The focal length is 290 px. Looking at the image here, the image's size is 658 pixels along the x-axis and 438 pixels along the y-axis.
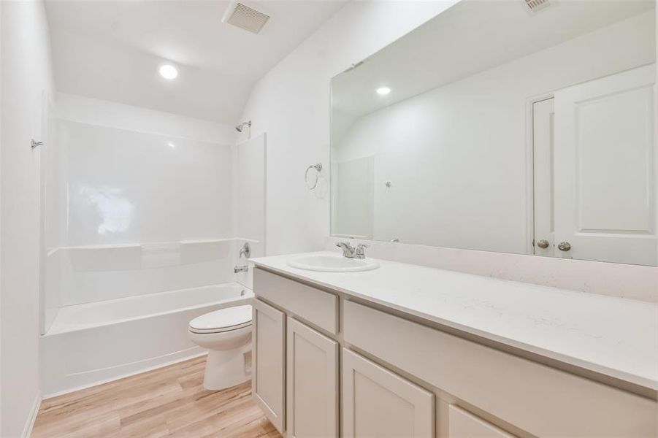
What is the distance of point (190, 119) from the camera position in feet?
10.2

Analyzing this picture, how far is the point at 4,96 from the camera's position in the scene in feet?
3.68

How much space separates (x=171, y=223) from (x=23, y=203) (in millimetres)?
1600

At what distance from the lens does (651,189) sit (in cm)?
85

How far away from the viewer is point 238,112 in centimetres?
324

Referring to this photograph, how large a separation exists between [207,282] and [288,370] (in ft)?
7.20

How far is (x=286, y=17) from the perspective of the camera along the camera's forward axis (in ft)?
6.59

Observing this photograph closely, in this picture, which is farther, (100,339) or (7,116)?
(100,339)

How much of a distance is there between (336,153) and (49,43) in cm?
219

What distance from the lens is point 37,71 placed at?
5.55 feet

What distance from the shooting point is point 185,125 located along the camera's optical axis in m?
3.07

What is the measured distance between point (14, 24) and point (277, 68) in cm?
168

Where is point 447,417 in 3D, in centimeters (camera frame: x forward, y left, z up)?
(73, -30, -50)

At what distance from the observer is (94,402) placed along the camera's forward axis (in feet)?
5.90

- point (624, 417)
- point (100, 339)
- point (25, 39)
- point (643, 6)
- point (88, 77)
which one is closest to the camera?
point (624, 417)

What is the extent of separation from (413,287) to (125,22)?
2.63 metres

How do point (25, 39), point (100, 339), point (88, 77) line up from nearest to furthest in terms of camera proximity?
point (25, 39) < point (100, 339) < point (88, 77)

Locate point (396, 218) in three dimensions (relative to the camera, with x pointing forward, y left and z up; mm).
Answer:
(1587, -372, 2)

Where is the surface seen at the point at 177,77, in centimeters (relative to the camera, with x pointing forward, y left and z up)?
(268, 141, 131)

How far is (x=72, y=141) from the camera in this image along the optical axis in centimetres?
250

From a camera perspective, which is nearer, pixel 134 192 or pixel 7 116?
pixel 7 116

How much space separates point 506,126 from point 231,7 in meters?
1.85

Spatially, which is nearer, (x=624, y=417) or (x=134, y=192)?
(x=624, y=417)
